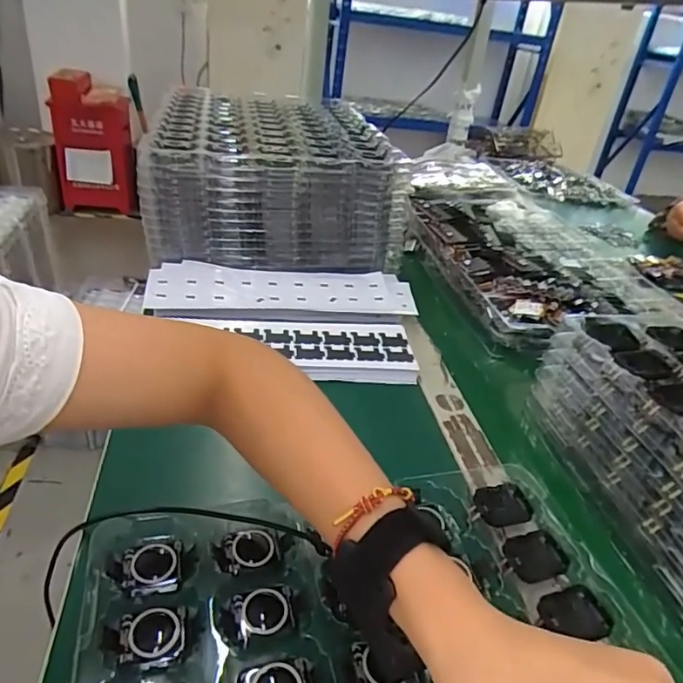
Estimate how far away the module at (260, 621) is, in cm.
33.1
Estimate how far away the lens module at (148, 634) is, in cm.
31.2
